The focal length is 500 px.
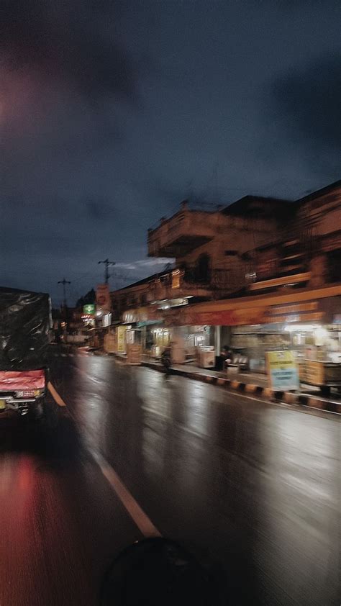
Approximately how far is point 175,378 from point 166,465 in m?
16.4

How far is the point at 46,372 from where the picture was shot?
11.3 metres

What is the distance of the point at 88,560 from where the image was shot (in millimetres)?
4230

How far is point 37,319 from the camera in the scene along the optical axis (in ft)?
37.6

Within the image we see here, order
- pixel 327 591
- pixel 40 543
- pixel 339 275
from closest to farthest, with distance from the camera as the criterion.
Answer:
pixel 327 591 < pixel 40 543 < pixel 339 275

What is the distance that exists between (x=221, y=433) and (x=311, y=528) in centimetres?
502

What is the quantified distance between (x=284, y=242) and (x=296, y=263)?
1.93m

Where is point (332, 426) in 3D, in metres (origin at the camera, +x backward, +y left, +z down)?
(-11.12, -3.59, 2.73)

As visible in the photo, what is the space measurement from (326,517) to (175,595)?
3.53 m

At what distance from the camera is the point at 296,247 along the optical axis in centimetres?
2155

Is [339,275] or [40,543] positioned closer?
[40,543]

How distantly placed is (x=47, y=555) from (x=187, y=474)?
300cm

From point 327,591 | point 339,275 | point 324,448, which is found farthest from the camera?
point 339,275

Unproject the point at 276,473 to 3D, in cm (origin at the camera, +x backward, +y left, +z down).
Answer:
(-723, -152, 246)

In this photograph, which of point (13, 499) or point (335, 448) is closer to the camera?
point (13, 499)

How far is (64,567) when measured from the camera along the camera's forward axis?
161 inches

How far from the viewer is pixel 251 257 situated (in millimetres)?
28062

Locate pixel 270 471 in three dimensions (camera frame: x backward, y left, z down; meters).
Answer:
(-7.33, -1.46, 2.46)

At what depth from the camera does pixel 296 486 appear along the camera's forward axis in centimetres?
664

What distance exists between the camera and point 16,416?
12.4 metres

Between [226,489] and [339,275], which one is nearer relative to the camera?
[226,489]

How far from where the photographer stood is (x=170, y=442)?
916 centimetres

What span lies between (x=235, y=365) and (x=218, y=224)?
952 centimetres
